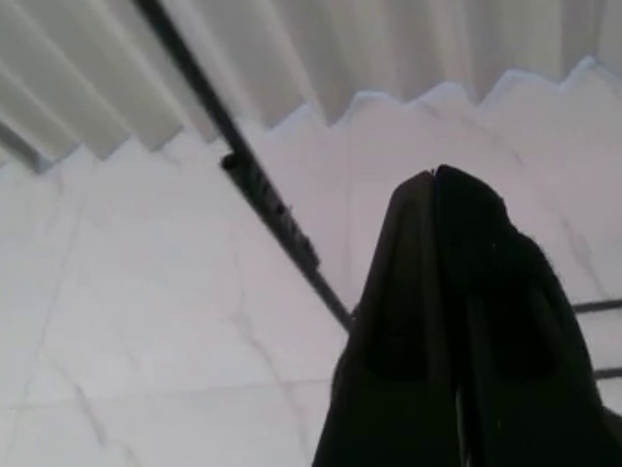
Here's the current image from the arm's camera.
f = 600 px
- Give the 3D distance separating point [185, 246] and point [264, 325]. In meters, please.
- The distance is about 0.3 metres.
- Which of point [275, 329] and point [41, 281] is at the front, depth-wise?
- It's point [275, 329].
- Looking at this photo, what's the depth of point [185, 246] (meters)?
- About 1.6 metres.
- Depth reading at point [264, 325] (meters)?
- About 1.4 metres from the camera.
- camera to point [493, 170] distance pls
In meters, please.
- It's roughly 1.4 metres from the lens.
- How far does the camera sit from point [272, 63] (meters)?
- Its depth is about 1.6 metres.
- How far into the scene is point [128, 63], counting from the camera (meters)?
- Around 1.6 metres.
